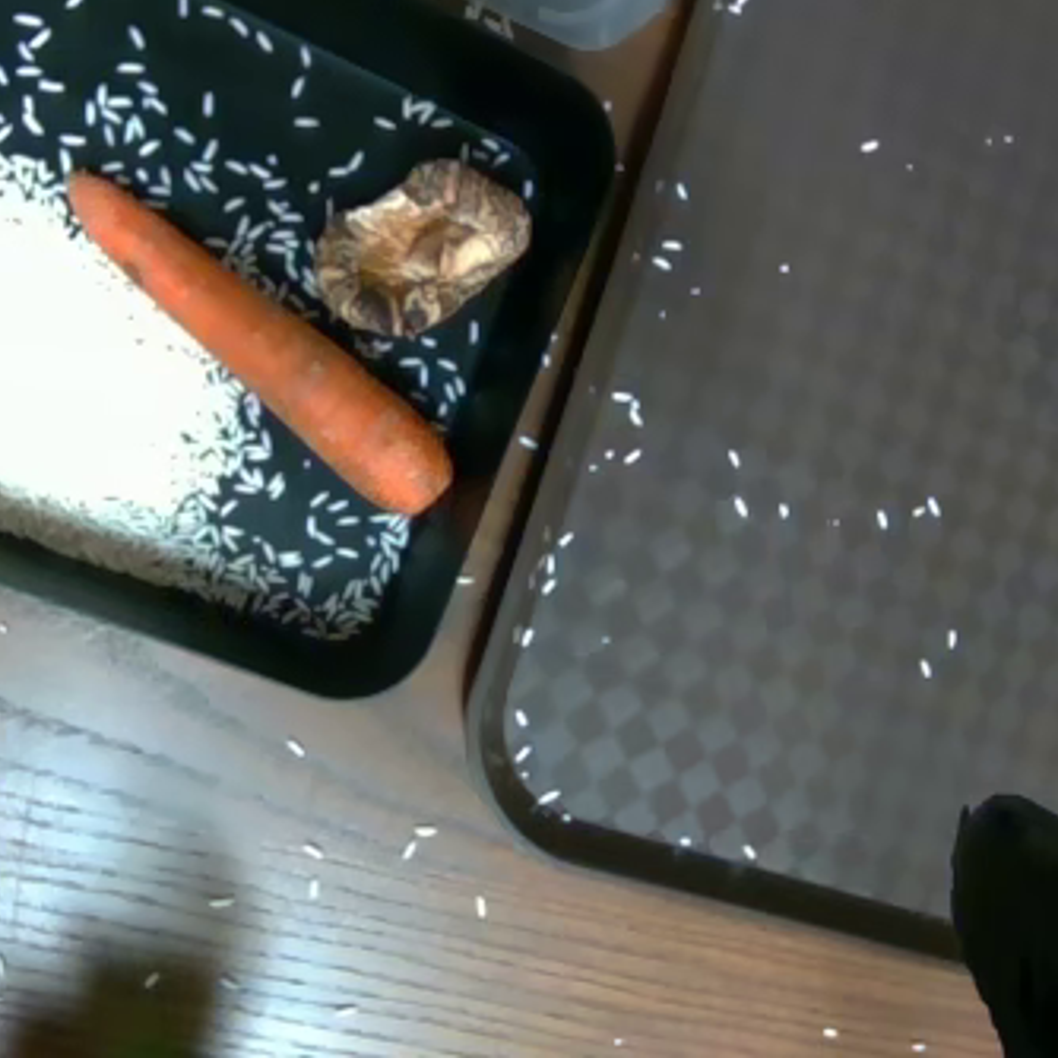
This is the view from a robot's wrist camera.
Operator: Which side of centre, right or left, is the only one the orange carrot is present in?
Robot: left
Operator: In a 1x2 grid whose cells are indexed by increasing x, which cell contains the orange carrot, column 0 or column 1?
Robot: column 0
